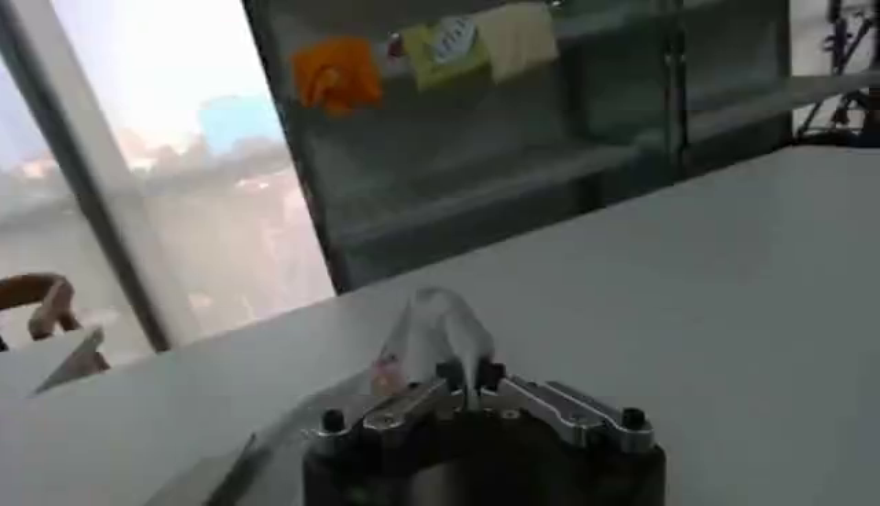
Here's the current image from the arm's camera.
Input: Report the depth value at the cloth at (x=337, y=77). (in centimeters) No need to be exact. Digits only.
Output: 101
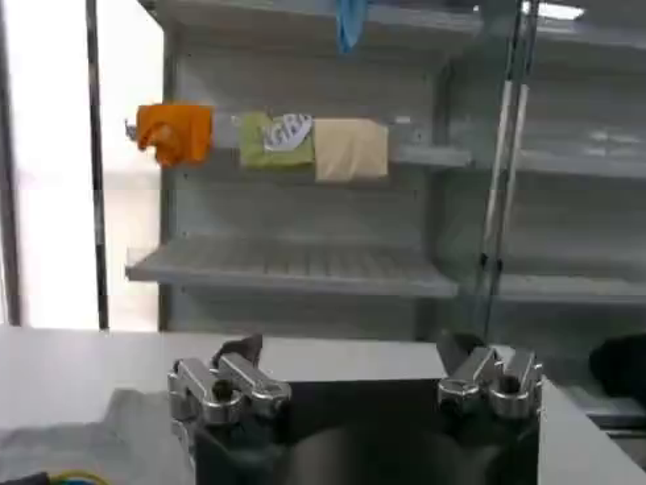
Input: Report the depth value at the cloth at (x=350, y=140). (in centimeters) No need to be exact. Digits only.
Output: 112
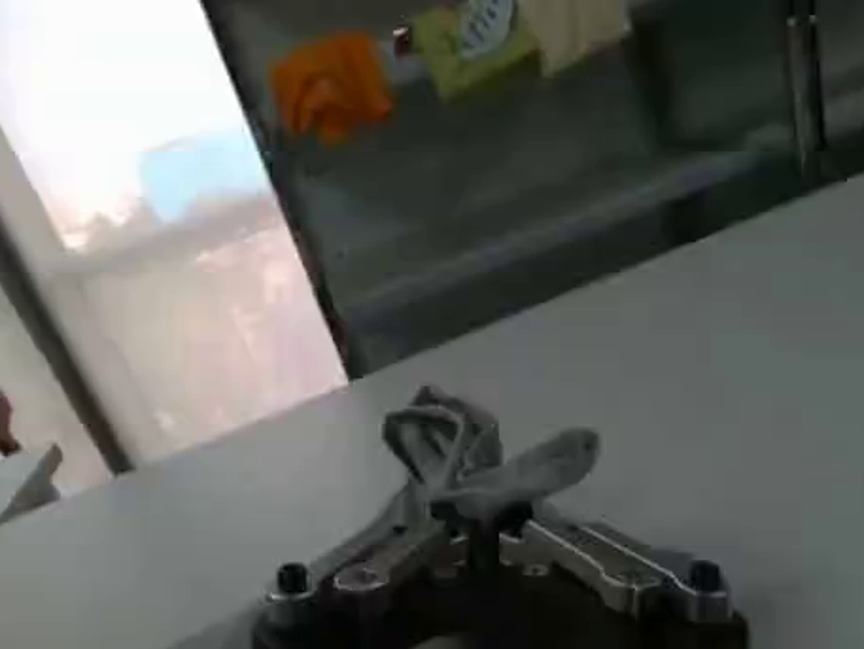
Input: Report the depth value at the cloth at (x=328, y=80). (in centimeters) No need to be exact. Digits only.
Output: 101
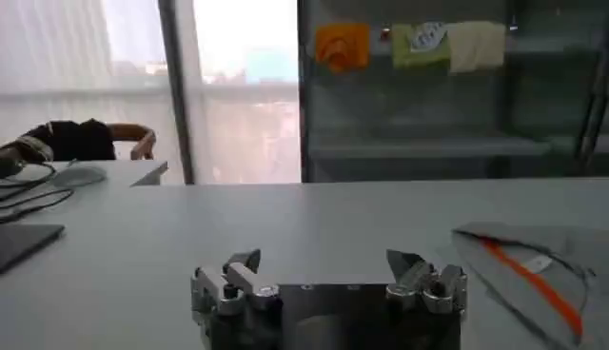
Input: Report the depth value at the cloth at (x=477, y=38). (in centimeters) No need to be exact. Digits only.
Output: 105
